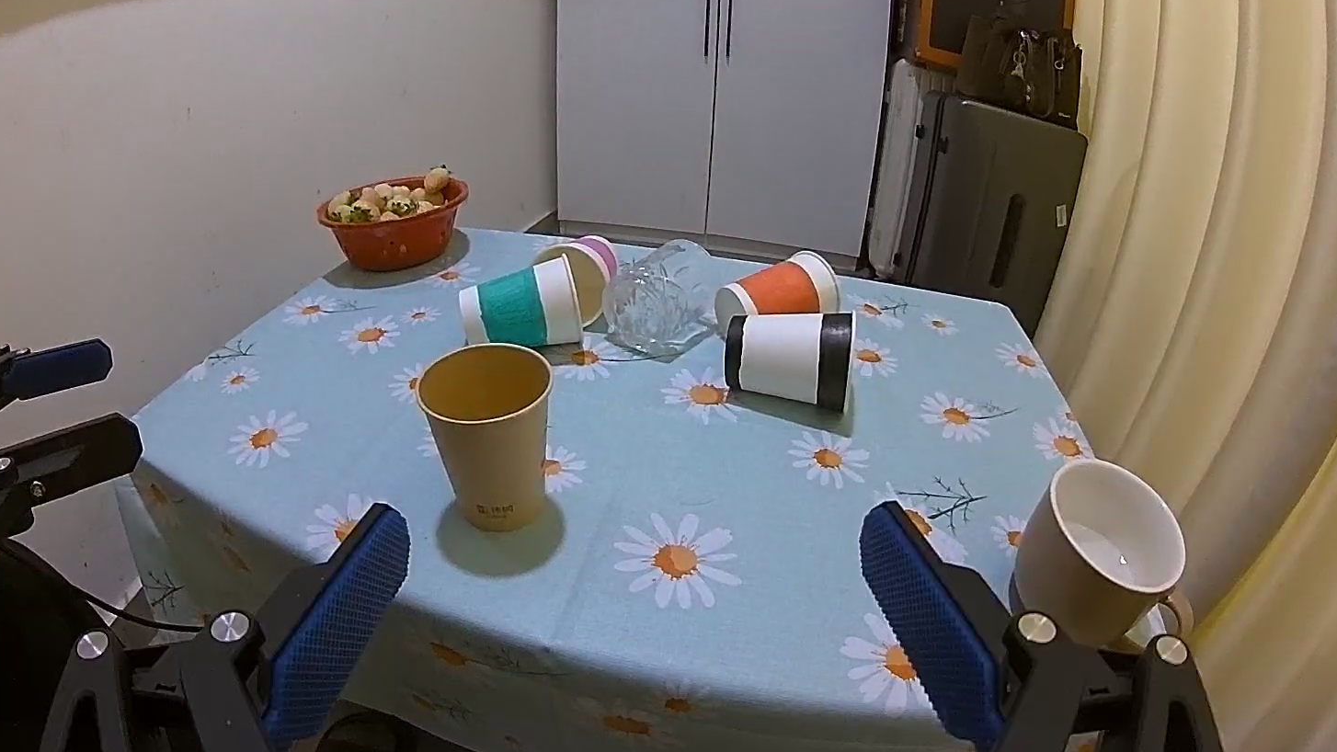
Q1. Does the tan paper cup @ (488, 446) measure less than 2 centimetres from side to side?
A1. No

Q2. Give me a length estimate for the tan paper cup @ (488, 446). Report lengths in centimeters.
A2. Roughly 10.0 centimetres

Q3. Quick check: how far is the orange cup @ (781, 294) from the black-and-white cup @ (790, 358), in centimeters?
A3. Roughly 8.9 centimetres

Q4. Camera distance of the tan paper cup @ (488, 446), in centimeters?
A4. Roughly 25.7 centimetres

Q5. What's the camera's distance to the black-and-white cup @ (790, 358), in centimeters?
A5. Roughly 37.6 centimetres

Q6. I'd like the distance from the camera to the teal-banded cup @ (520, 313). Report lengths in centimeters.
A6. Roughly 42.6 centimetres

